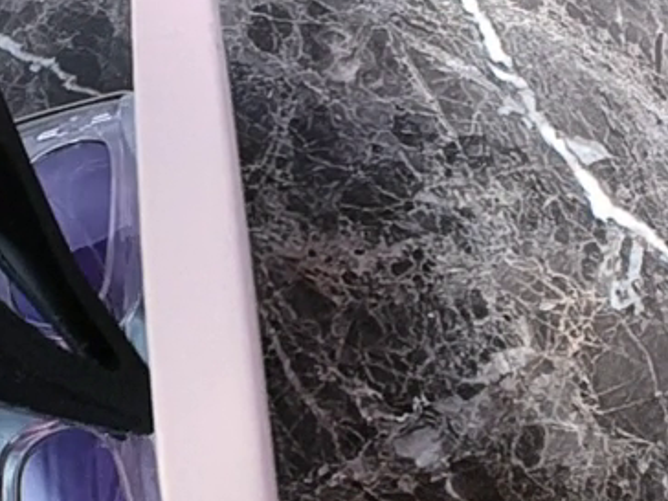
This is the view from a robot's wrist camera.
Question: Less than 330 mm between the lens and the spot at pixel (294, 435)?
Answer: yes

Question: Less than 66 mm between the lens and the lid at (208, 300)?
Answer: no

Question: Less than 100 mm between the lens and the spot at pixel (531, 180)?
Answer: no

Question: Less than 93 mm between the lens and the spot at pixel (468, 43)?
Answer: no

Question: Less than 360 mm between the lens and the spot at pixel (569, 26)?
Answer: yes

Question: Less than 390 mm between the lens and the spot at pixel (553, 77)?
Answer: yes

